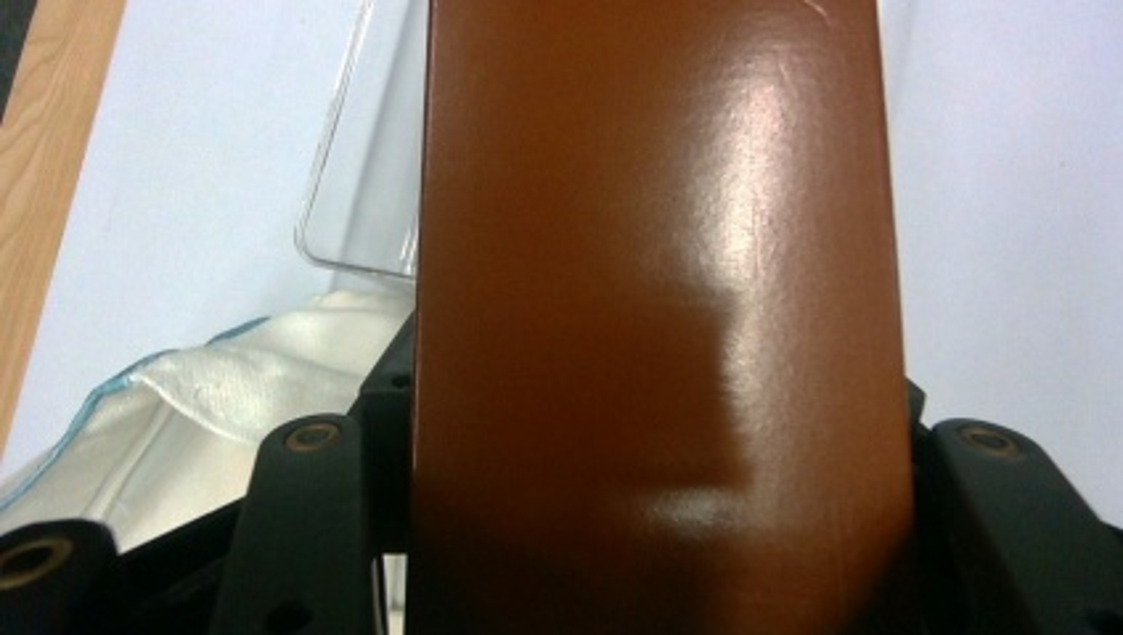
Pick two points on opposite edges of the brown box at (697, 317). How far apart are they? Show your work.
Actual span ≈ 6.0 cm
Opposite edges: (419, 317), (899, 317)
Span in pixels = 899 - 419 = 480 px
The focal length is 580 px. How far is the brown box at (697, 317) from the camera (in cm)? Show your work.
Distance from the camera = focal length * actual span / span in pixels = 580 * 6.0 / 480 = 7.2 cm
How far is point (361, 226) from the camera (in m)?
0.26
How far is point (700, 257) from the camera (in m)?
0.07
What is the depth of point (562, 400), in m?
0.07
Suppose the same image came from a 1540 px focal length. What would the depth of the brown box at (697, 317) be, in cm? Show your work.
Distance from the camera = focal length * actual span / span in pixels = 1540 * 6.0 / 480 = 19.2 cm
